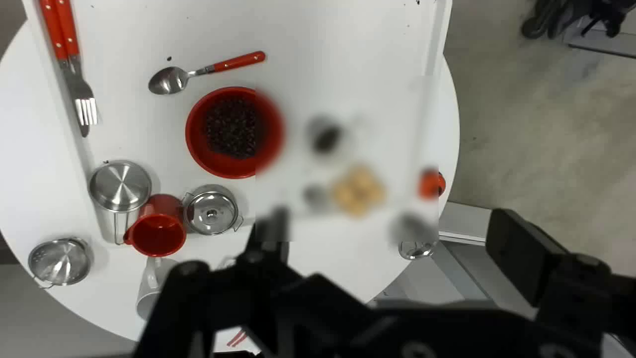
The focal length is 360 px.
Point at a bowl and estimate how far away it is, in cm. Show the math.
Location: (196, 127)
Edge pixels: (195, 160), (272, 103)
Size in pixels = sqrt((272 - 195)^2 + (160 - 103)^2) = 96 px
Real size: about 16.4 cm
Depth = focal length * real size / size in pixels = 360 * 16.4 / 96 = 61.5 cm
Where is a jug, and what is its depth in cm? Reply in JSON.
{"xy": [326, 137], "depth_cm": 71.4}
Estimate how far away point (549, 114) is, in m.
1.75
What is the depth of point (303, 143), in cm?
70.8
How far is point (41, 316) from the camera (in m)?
1.05
